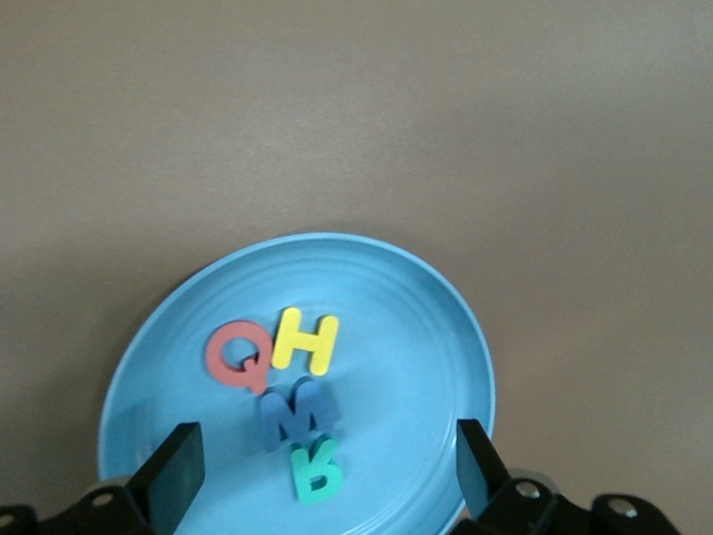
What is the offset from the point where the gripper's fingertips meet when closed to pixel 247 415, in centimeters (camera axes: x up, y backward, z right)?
(-1.5, -5.7, -4.6)

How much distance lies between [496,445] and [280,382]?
14.8 centimetres

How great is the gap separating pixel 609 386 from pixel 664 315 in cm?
6.7

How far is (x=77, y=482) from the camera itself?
0.203 metres

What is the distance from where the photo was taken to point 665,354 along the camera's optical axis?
31.3 centimetres

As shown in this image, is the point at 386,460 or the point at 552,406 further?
the point at 552,406

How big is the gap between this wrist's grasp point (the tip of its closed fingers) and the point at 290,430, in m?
0.067

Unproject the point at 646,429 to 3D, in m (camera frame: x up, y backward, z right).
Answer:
(-0.118, -0.315, 0.212)

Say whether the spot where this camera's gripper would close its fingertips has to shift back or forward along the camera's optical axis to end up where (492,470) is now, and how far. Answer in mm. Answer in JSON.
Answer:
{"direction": "back", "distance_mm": 48}

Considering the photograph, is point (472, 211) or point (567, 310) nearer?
point (472, 211)

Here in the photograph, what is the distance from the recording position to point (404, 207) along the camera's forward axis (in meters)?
0.240

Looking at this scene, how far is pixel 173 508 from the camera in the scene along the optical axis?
0.125m

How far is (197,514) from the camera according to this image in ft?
0.707

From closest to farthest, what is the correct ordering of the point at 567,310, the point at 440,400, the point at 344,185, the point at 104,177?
the point at 104,177, the point at 344,185, the point at 440,400, the point at 567,310

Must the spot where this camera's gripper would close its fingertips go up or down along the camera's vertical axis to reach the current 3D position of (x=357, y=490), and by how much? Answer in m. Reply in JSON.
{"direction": "down", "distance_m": 0.066}

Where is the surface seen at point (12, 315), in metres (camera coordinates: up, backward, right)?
(-0.021, -0.189, -0.153)

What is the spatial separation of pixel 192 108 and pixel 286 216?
67 millimetres

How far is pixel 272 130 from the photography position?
0.706ft

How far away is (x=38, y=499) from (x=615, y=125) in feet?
1.258

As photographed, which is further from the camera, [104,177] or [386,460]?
[386,460]

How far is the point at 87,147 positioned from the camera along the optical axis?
0.192 meters

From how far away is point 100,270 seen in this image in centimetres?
19.8

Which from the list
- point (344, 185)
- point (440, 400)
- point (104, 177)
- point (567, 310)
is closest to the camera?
point (104, 177)

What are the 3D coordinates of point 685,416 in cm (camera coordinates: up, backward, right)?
(-11.2, -32.6, 25.0)

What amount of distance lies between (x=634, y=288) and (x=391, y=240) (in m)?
0.185

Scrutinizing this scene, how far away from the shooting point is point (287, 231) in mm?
223

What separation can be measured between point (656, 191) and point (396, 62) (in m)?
0.204
